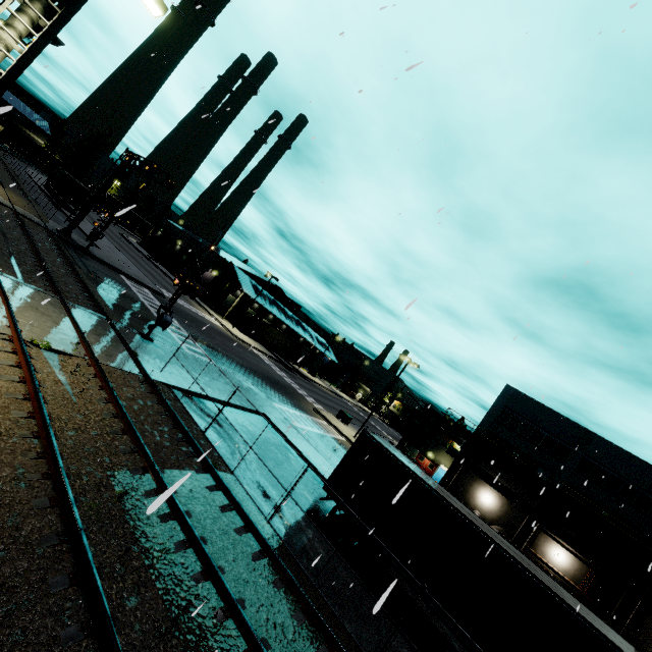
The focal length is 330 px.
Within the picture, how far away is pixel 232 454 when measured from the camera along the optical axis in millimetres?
12414

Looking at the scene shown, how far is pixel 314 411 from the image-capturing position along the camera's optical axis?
33.8m

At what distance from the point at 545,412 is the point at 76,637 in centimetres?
4119

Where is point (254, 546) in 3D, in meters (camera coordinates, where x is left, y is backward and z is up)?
(1.82, -8.27, -5.59)

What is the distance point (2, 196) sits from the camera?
2444 centimetres

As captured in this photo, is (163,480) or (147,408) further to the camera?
(147,408)

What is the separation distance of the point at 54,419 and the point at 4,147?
87.6 m

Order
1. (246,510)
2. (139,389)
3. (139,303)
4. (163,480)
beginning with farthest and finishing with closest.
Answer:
(139,303) → (139,389) → (246,510) → (163,480)

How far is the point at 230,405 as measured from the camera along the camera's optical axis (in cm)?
1733

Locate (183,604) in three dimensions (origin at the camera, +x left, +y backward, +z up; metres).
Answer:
(2.51, -5.76, -4.92)

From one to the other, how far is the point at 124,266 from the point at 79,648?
35.4 meters

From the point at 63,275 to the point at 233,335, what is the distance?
85.5 ft

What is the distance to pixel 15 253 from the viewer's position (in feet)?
53.8

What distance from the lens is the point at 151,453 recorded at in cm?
880

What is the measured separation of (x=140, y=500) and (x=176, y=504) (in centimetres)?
77

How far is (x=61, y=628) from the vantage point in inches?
169

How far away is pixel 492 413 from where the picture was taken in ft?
121

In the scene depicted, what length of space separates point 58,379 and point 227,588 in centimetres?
738

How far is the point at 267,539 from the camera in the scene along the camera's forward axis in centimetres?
888

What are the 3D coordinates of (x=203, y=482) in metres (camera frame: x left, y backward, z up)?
(3.49, -9.28, -4.45)

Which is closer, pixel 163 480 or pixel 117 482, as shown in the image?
pixel 117 482

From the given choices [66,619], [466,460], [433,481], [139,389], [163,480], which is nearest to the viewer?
[66,619]

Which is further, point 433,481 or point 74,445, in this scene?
point 433,481
